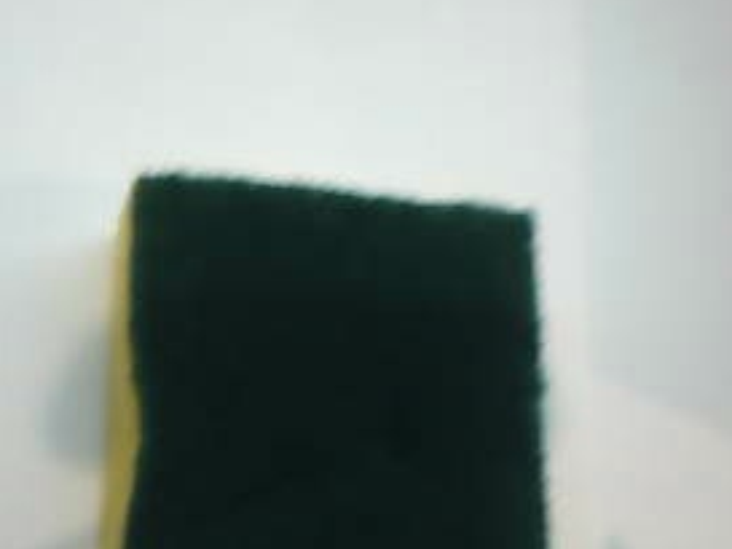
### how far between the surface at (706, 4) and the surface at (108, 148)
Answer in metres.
0.144 m.

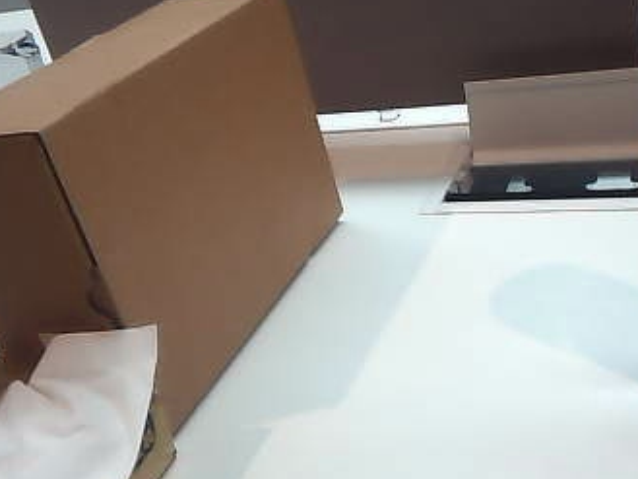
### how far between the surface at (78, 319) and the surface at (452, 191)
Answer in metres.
0.307 m.

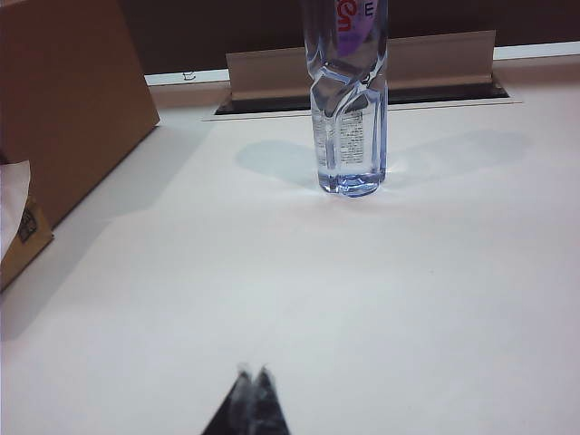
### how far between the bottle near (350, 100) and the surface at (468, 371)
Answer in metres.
0.203 m.

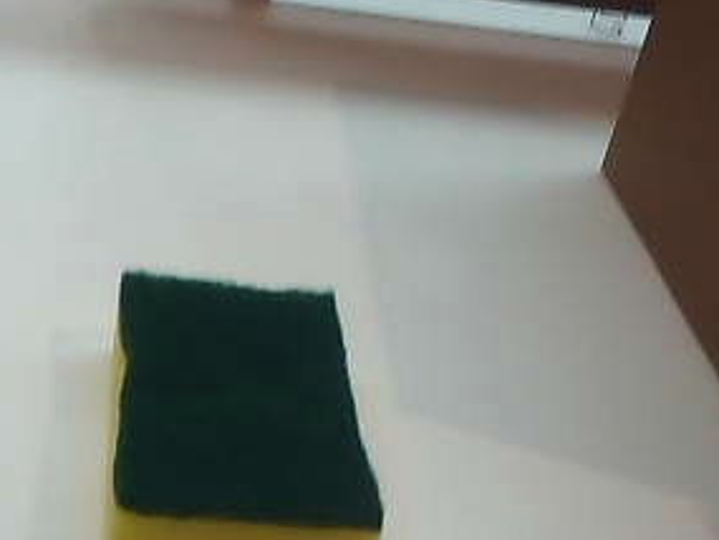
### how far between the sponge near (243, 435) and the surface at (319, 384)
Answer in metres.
0.034 m.

